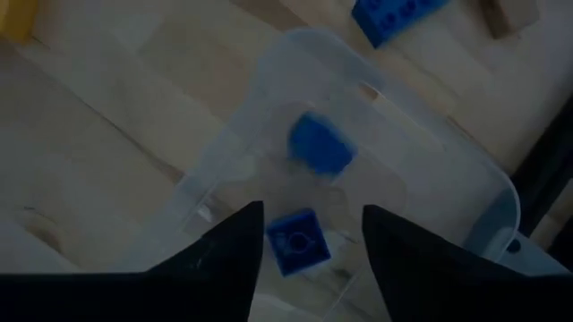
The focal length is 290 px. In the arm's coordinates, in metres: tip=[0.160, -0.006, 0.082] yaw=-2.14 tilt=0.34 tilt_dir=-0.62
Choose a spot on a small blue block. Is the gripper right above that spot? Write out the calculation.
Small blue block: pixel (299, 246)
Spot straight below the gripper: (302, 186)
Gap right in the picture ≈ -0.003 m
Gap up in the picture ≈ -0.034 m
Picture right, in the arm's axes = (cos(yaw), sin(yaw)) = (cos(-2.14), sin(-2.14)) = (-0.539, -0.842)
Picture up, in the arm's axes = (-sin(yaw), cos(yaw)) = (0.842, -0.539)
Move = gap right × picture right + gap up × picture up = -0.003 × (-0.539, -0.842) + (-0.034) × (0.842, -0.539) = (-0.027, 0.021) m
New position = tip + move = (0.160, -0.006) + (-0.027, 0.021) = (0.133, 0.015) m
Length of the move = √((-0.027)² + 0.021²) = 0.034 m
Lined up (within 0.02 m)? 0.034 ≥ 0.02, so no
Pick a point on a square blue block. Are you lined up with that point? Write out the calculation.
Square blue block: pixel (319, 147)
Spot straight below the gripper: (302, 186)
Gap right in the picture ≈ 0.009 m
Gap up in the picture ≈ 0.027 m
Picture right, in the arm's axes = (cos(yaw), sin(yaw)) = (cos(-2.14), sin(-2.14)) = (-0.539, -0.842)
Picture up, in the arm's axes = (-sin(yaw), cos(yaw)) = (0.842, -0.539)
Move = gap right × picture right + gap up × picture up = 0.009 × (-0.539, -0.842) + 0.027 × (0.842, -0.539) = (0.018, -0.022) m
New position = tip + move = (0.160, -0.006) + (0.018, -0.022) = (0.178, -0.028) m
Length of the move = √(0.018² + (-0.022)²) = 0.028 m
Lined up (within 0.02 m)? 0.028 ≥ 0.02, so no
